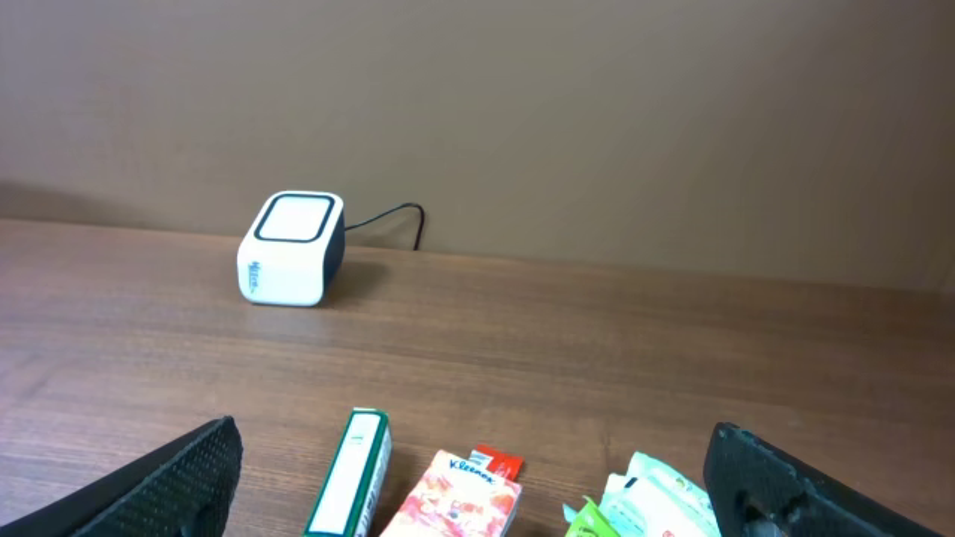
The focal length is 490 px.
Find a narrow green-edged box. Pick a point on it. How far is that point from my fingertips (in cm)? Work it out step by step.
Where the fingertips would meet: at (472, 444), depth ≈ 9.5 cm
Narrow green-edged box: at (343, 512), depth ≈ 25.1 cm
Forward = object depth − fingertip depth = 25.1 − 9.5 = 15.6 cm
Right of the fingertips ≈ -6.7 cm
Down from the fingertips ≈ 9.3 cm
Distance = √(forward² + right² + down²) = √(15.6² + (-6.7)² + 9.3²) = 19.4 cm
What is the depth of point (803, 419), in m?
0.377
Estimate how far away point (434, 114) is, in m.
0.572
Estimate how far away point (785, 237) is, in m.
0.589
